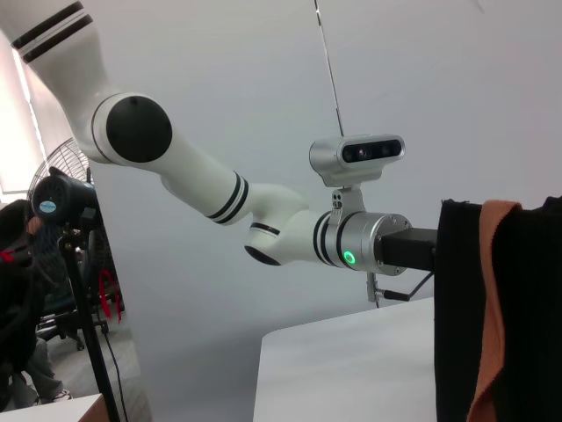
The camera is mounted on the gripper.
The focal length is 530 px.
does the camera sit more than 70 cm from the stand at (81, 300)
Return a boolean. True
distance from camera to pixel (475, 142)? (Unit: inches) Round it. About 33 in.
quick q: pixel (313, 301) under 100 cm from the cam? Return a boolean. True
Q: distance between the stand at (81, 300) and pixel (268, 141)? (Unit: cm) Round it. About 101 cm.
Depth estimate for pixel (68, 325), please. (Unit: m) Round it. About 2.85 m.
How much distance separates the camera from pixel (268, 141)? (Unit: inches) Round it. About 33 in.
